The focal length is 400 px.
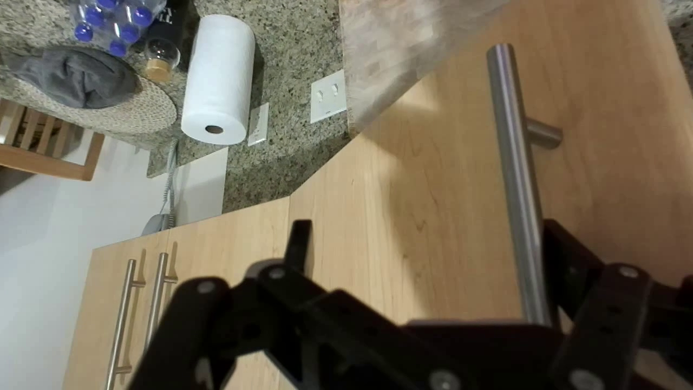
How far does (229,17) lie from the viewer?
0.999 meters

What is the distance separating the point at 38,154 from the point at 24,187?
122.8 centimetres

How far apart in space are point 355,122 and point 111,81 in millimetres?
607

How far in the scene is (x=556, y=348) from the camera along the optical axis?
87 mm

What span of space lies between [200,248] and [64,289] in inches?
54.14

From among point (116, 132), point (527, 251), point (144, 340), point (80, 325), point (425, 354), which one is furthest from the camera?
point (116, 132)

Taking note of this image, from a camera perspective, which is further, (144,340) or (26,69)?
(26,69)

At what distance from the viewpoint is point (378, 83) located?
0.818 m

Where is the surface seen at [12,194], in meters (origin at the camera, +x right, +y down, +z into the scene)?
(-2.009, -0.006, 2.374)

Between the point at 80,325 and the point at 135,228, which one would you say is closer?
the point at 80,325

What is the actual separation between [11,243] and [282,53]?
2.036 m

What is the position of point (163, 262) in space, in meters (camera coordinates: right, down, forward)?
(-0.277, 0.099, 0.591)

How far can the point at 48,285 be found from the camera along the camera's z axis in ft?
5.550

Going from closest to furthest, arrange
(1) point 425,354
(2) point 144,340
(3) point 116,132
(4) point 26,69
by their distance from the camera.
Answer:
(1) point 425,354 < (2) point 144,340 < (4) point 26,69 < (3) point 116,132

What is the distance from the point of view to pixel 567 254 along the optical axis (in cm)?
13.3

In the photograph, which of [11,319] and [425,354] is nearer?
[425,354]

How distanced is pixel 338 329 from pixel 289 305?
0.062 feet

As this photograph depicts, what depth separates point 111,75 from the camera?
945 mm

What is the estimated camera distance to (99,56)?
92.4 centimetres

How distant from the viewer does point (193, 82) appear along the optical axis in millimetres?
942

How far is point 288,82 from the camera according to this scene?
1.072 m

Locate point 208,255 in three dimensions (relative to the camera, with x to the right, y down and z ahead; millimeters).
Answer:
(-203, 86, 574)

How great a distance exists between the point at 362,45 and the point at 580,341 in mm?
859
